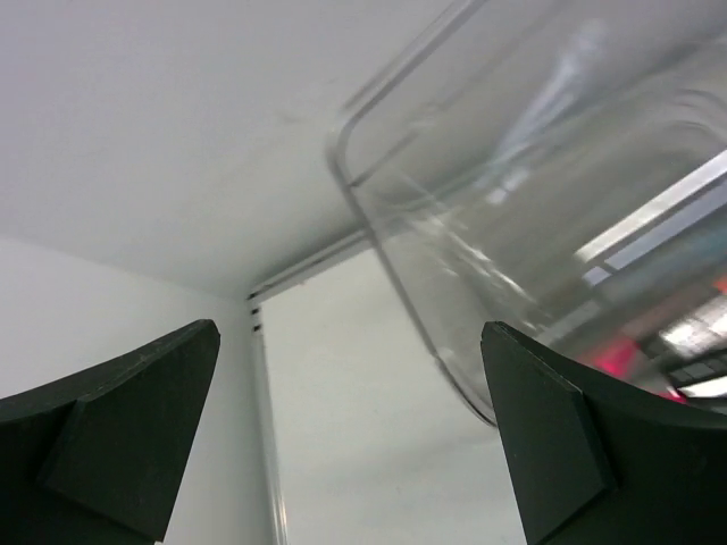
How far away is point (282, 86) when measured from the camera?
1.401 ft

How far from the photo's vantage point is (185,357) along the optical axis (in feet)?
0.405

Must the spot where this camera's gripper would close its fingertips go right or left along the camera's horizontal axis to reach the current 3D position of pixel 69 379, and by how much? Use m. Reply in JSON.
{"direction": "left", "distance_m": 0.057}

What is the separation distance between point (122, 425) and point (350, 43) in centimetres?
39.4

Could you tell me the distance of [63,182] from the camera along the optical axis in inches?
18.84

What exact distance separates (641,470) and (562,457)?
27mm

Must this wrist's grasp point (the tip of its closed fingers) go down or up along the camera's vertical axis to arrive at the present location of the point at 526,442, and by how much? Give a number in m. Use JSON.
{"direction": "down", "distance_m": 0.024}

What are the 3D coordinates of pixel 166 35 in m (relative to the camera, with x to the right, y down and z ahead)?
(-0.165, -0.200, 0.361)

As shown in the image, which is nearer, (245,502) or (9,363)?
(9,363)

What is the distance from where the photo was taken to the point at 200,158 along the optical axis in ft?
1.597

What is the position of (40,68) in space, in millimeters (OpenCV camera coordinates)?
(-272, -175, 366)

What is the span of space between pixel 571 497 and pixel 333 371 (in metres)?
0.527

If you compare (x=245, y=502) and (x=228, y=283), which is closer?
(x=245, y=502)

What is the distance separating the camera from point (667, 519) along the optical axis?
62 millimetres

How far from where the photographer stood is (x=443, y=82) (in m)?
0.453

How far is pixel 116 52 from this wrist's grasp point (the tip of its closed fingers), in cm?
36.0

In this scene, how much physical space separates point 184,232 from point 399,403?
1.188ft

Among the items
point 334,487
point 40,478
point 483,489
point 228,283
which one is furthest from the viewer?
point 228,283

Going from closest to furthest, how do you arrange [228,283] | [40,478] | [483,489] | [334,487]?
[40,478]
[483,489]
[334,487]
[228,283]

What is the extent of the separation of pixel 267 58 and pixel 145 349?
1.175 ft

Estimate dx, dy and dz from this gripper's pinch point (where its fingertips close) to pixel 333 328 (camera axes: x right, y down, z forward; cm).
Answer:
(-4.0, 5.3, 46.9)

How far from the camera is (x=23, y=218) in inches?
20.28

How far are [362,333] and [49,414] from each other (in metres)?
0.523

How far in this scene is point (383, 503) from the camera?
1.685ft

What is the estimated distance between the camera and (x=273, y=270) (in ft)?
2.412

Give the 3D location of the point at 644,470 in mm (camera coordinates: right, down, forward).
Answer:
(40, 28, 63)

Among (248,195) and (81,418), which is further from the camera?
(248,195)
